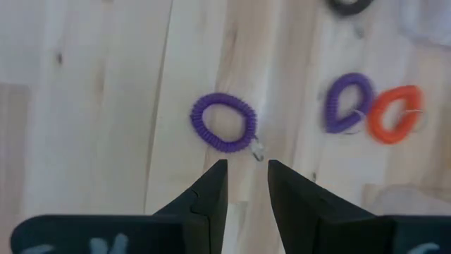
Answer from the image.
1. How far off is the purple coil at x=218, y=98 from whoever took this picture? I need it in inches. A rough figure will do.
In this image, the depth of the purple coil at x=218, y=98 is roughly 7 in.
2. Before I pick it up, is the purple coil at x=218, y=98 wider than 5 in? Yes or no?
no
